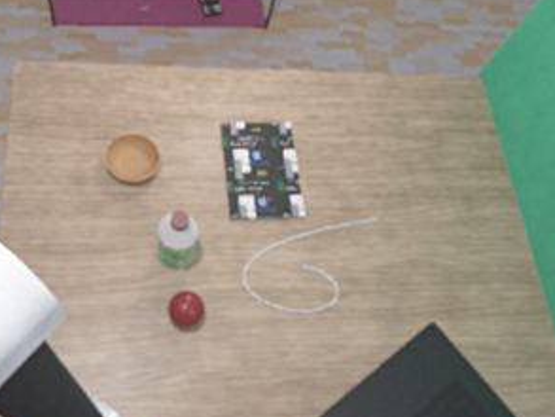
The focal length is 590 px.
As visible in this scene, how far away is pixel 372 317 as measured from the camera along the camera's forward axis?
1.085m

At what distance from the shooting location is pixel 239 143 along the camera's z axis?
117.4 centimetres

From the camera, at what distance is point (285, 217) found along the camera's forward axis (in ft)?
3.717

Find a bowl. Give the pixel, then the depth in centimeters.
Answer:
(131, 158), 111.3 centimeters

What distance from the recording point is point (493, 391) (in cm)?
106.2

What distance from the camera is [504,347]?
1.118 m

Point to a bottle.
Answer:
(177, 241)

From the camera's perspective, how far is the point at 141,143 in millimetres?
1118

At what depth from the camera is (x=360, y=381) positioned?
1017mm

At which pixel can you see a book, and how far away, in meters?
[262, 171], 1.156 meters
